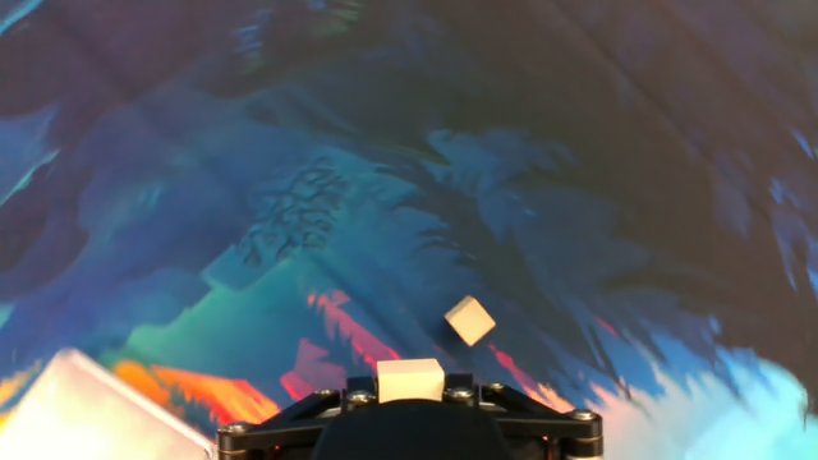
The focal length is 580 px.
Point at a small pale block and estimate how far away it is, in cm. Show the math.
Position in the image: (469, 320)
Endpoints: (457, 305), (484, 337)
Span in the image = sqrt((484 - 457)^2 + (337 - 305)^2) = 42 px
Actual span: about 2.4 cm
Depth = focal length * actual span / span in the image = 580 * 2.4 / 42 = 33.1 cm
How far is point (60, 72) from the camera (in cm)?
33.6
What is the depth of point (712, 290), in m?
0.37
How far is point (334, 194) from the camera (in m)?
0.35
